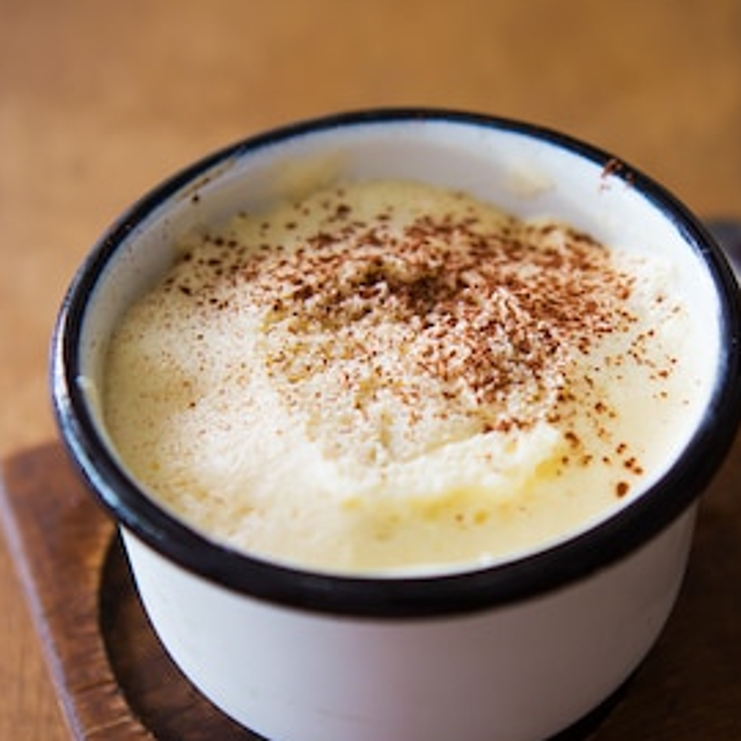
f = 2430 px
[INFO] estimated depth of the white enamel mug: 29.8 centimetres
[INFO] the custard dessert in cup depth value: 32.6 centimetres
[INFO] est. distance the white enamel mug at (x=415, y=621) to the custard dessert in cup at (x=404, y=424): 3.8 centimetres
